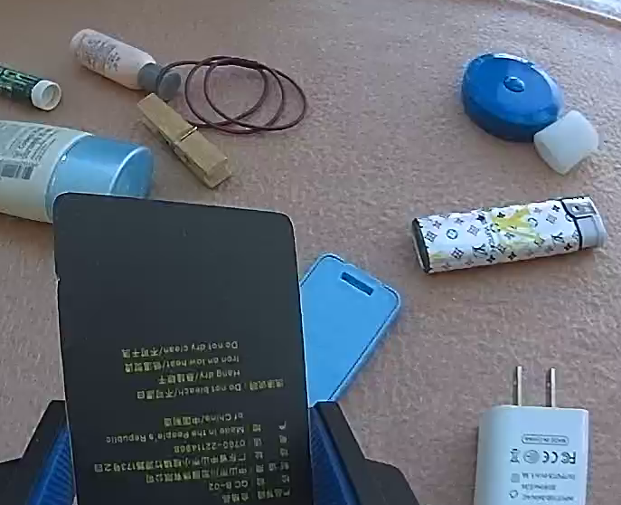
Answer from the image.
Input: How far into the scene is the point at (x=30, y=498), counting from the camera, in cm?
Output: 7.4 cm
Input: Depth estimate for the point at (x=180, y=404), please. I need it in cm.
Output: 10.5 cm
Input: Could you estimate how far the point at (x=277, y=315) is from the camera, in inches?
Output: 4.4 in
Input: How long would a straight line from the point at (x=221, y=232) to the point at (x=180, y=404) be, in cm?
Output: 3.5 cm
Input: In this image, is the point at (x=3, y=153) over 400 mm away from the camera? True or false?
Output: false
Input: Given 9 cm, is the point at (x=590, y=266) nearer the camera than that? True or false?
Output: false
